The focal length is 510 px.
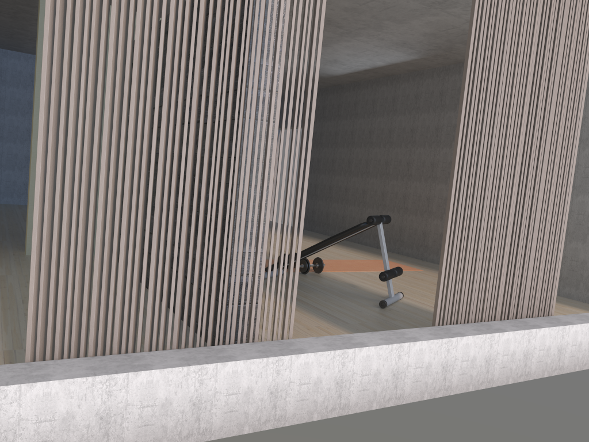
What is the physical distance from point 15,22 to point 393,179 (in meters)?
5.91

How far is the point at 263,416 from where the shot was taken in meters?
2.09

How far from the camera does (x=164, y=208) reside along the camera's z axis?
1.99 m

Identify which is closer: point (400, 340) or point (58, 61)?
point (58, 61)

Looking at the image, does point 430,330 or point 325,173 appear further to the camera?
point 325,173

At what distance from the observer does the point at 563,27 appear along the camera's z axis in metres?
3.10

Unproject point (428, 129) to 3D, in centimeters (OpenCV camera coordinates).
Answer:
(194, -132, 737)

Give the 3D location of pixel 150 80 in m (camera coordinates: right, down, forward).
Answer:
(-0.54, -0.53, 1.90)

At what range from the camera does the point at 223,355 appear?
204 cm

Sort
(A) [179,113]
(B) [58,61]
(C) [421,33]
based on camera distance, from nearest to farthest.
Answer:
(B) [58,61] → (A) [179,113] → (C) [421,33]

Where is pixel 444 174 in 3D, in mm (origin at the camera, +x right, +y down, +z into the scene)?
(2087, -650, 7076)

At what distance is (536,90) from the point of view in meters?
3.05

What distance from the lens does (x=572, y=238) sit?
18.0ft

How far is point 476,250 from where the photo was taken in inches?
117

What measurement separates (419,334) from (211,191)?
1320 millimetres

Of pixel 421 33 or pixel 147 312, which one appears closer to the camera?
pixel 147 312

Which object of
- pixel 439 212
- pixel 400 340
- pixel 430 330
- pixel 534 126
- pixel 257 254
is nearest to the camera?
pixel 257 254

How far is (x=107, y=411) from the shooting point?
5.80 feet

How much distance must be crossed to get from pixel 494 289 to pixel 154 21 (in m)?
2.38

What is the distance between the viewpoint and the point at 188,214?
82.0 inches

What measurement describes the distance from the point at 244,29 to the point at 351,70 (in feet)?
20.6

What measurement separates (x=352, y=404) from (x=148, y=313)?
1.02 m

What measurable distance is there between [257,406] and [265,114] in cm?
121
